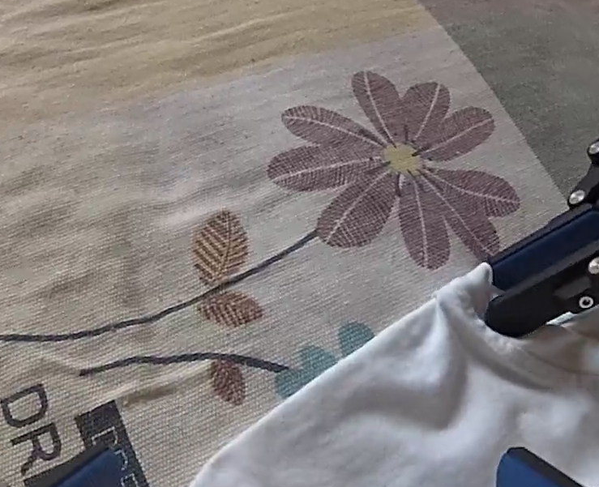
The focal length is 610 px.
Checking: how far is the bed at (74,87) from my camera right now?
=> Looks like 23.4 cm.
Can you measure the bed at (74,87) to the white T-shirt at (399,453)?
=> Estimated: 18.9 cm.
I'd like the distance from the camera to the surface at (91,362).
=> Close to 17.6 cm.
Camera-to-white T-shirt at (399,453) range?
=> About 15.6 cm.
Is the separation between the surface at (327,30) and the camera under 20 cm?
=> No
